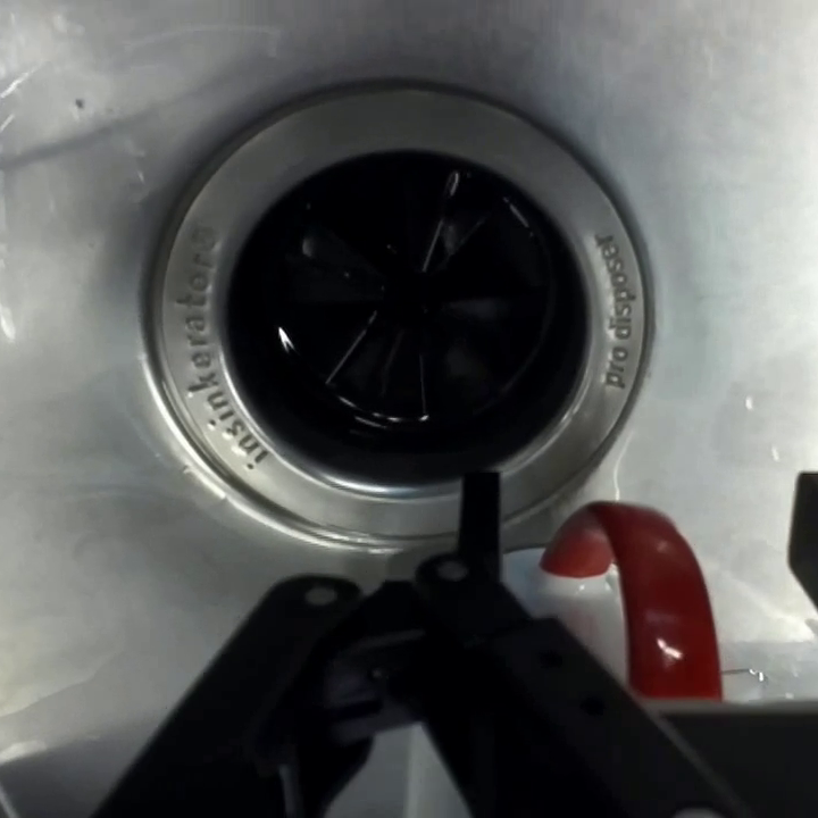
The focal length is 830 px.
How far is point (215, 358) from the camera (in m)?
0.20
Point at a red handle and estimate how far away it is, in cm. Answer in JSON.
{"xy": [612, 532], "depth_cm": 16.2}
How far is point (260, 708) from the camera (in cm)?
9.3
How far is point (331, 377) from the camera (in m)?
0.22
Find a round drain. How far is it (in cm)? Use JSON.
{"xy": [400, 308], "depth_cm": 21.6}
